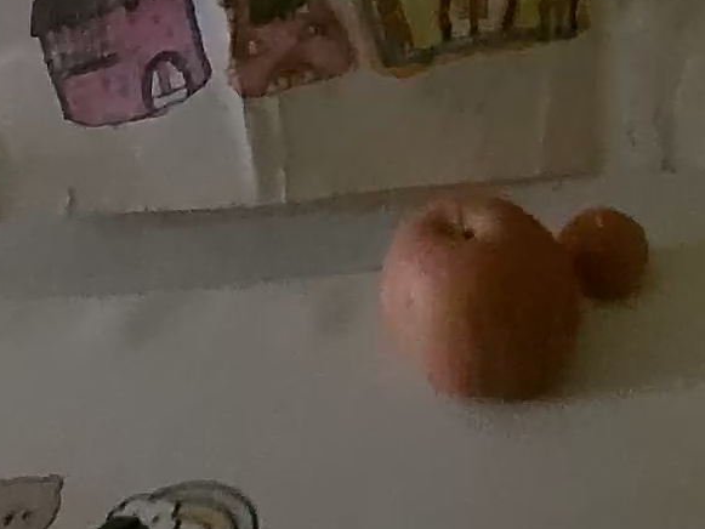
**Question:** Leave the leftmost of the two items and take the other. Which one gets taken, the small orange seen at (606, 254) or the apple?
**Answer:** The small orange

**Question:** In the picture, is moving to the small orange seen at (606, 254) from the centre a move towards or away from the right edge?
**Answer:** Towards

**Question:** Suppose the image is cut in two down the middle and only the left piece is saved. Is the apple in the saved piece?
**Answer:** No

